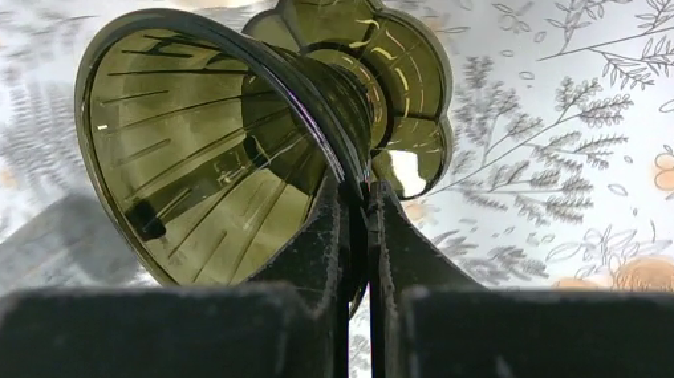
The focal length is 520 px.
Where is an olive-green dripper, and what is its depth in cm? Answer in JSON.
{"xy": [215, 127], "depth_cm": 20.6}
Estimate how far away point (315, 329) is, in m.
0.043
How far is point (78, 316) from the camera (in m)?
0.033
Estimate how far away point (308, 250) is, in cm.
9.3
